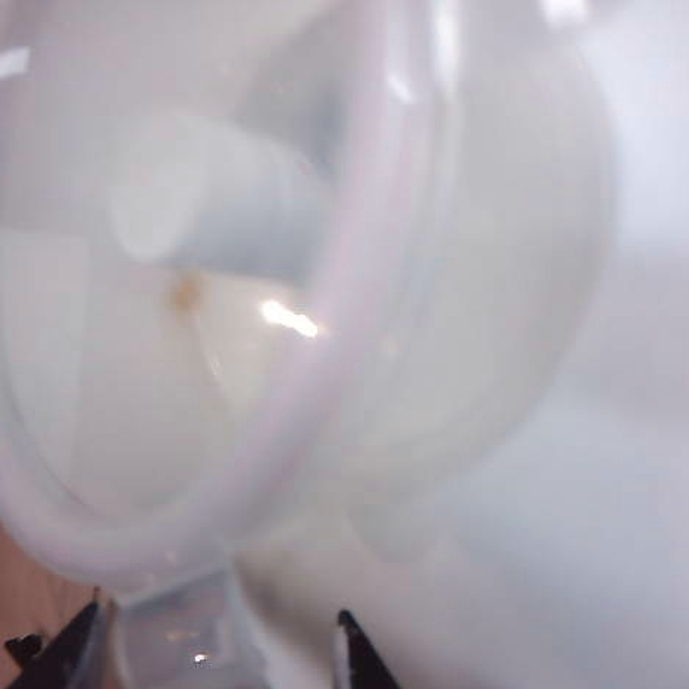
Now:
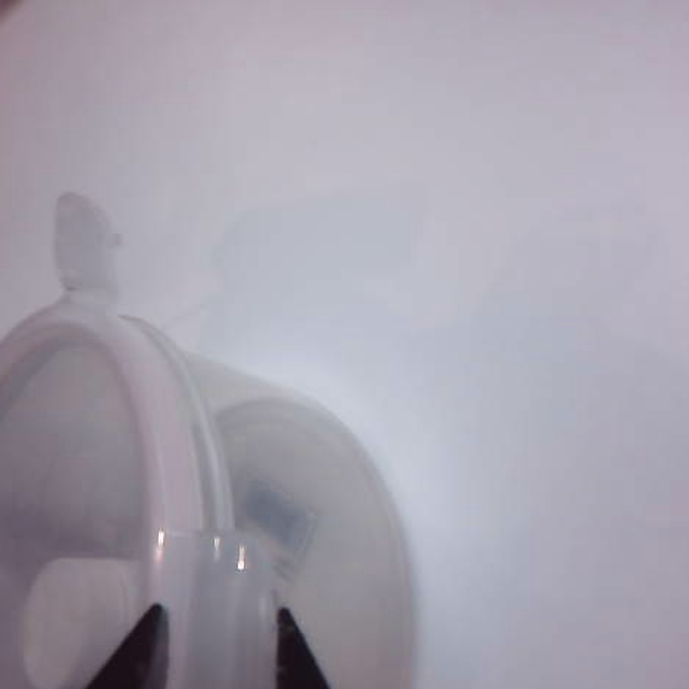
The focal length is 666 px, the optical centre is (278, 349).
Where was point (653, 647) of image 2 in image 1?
out of view
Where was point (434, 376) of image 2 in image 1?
out of view
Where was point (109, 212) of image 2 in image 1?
out of view
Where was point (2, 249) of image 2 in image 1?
out of view
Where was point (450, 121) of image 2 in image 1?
out of view
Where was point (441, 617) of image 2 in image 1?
[595, 136]
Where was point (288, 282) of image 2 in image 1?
out of view
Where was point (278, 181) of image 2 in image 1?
out of view
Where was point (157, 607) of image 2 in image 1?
on the gripper
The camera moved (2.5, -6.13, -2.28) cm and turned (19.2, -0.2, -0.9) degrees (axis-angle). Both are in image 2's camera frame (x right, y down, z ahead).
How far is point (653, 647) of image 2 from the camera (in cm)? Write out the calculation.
Same point in image 1: out of view, so can't triangulate
Depth by eye ≈ 13.1 cm
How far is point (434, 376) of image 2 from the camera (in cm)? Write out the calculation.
Same point in image 1: out of view, so can't triangulate
Depth by eye ≈ 18.6 cm
